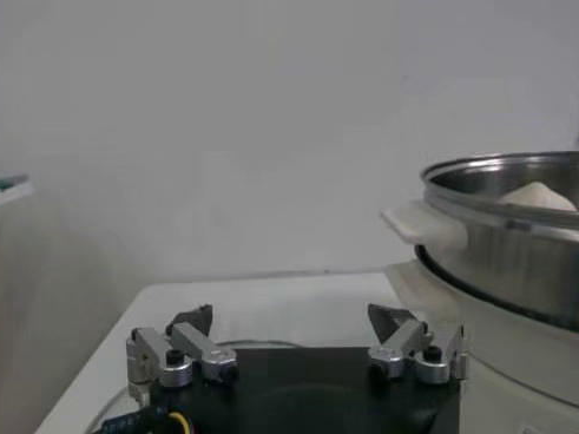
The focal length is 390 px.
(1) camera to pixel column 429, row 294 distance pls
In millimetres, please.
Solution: 322 millimetres or so.
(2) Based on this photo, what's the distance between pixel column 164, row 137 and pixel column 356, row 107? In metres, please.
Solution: Straight line: 0.314 metres.
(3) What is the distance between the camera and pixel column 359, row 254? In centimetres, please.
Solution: It's about 69.2 centimetres away.
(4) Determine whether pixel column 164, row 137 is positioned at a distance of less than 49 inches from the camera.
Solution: yep
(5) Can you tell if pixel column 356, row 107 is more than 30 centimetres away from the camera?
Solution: yep
